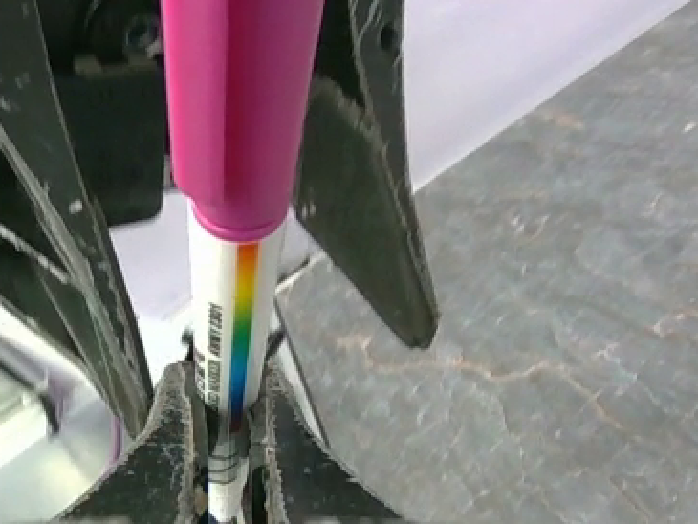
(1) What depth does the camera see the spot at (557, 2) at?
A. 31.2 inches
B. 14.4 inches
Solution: A.
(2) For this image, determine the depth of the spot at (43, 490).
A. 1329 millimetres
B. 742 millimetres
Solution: B.
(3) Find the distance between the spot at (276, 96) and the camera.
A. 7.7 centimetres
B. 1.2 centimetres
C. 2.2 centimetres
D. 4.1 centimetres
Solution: A.
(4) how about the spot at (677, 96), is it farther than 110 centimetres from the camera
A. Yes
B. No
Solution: B.
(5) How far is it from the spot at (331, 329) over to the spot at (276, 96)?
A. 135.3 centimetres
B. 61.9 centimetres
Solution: B.
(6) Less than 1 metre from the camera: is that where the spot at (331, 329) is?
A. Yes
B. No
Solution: A.
